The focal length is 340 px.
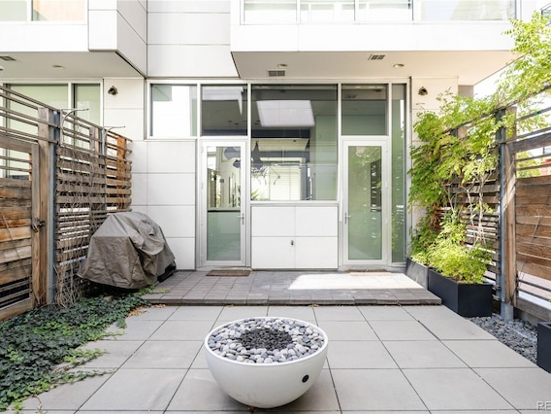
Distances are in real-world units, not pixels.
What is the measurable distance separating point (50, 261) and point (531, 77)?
5.28 meters

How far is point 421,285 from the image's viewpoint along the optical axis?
4856mm

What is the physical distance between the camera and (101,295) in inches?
173

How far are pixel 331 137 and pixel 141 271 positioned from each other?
12.1 ft

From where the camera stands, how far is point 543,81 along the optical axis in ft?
9.89

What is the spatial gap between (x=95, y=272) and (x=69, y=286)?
1.03ft

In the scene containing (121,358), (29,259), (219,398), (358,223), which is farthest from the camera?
(358,223)

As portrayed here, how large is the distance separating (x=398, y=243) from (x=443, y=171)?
1705 mm

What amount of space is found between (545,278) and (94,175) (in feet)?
17.6

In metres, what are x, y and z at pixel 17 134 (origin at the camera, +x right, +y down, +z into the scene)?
(-2.60, -0.73, 3.58)

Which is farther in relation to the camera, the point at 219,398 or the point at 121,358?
the point at 121,358

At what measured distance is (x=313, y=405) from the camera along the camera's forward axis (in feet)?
7.01

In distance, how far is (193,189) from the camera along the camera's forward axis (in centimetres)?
596

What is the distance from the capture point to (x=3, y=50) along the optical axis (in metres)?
5.03

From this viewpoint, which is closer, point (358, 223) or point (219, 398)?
point (219, 398)

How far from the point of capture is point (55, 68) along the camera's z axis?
5.59 metres

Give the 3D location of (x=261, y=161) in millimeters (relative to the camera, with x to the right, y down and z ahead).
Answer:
(-238, -782, 5968)

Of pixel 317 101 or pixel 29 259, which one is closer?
pixel 29 259

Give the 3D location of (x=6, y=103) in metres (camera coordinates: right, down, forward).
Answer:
(-4.58, -1.76, 6.04)

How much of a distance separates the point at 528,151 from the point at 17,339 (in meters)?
5.06

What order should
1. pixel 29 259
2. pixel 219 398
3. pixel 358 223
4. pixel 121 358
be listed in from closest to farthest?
pixel 219 398 → pixel 121 358 → pixel 29 259 → pixel 358 223

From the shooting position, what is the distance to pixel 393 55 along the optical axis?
16.4 ft

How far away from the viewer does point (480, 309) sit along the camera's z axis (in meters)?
3.77
